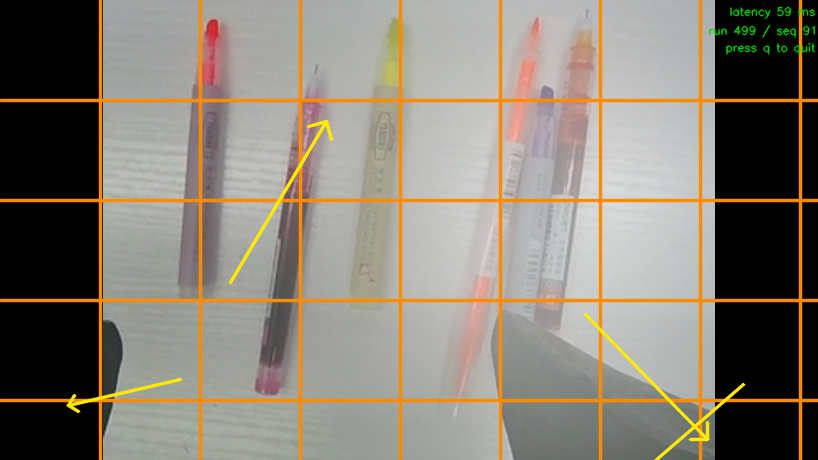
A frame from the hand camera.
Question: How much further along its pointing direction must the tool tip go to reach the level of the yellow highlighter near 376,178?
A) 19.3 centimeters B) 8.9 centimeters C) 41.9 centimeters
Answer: B

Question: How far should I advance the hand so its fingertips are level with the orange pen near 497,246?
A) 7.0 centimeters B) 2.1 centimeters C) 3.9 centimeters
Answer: A

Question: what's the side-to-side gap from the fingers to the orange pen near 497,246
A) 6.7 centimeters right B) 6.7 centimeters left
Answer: A

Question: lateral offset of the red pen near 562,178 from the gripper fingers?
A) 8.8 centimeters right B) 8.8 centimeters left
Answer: A

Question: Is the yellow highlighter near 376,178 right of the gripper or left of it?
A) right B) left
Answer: A

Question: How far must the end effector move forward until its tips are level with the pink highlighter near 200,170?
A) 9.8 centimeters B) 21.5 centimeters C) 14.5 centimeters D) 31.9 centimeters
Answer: A

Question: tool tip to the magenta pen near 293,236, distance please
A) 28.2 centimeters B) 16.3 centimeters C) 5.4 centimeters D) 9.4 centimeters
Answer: D

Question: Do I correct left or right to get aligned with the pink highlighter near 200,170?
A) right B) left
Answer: B

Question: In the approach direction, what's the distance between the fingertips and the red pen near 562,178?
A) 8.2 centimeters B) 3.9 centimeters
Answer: A

